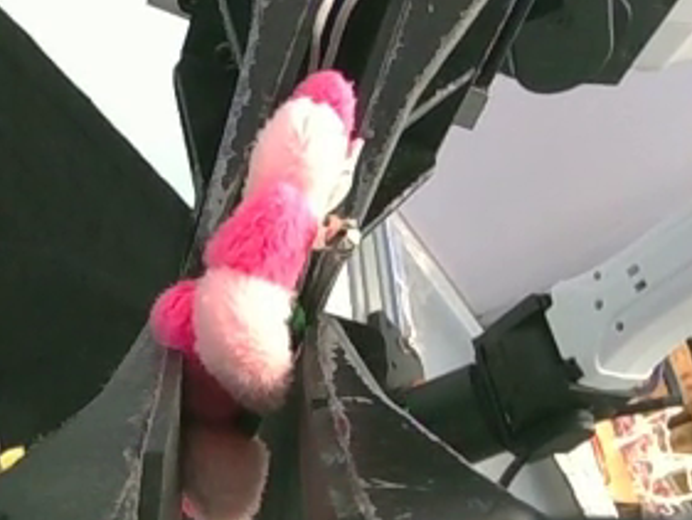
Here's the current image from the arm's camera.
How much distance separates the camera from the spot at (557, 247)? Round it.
94 centimeters.
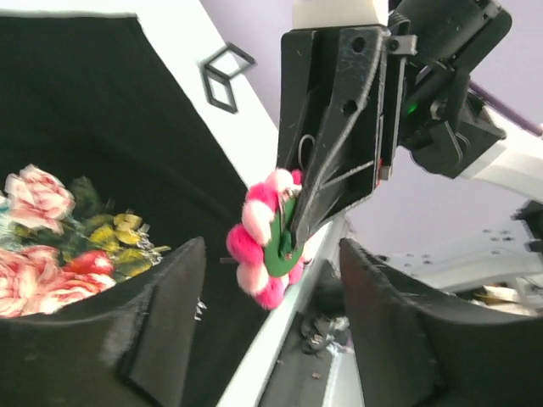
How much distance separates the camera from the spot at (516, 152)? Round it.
30 centimeters.
